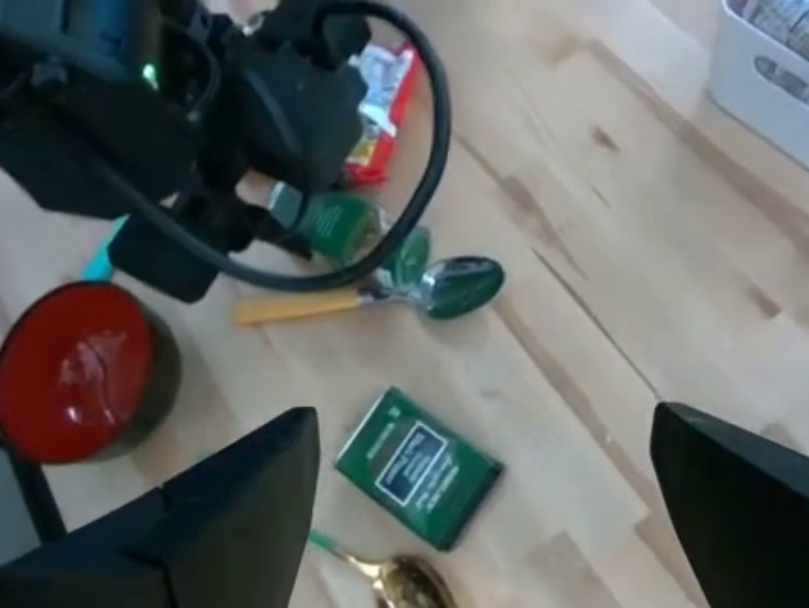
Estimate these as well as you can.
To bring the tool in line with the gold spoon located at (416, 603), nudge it left.
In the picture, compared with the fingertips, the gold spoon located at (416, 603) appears lower.
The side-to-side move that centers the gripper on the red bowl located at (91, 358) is 0.238 m left.
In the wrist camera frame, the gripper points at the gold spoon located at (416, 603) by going down.
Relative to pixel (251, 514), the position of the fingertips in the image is higher.
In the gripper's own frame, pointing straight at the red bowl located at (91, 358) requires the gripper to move down.
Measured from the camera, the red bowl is 0.397 m away.
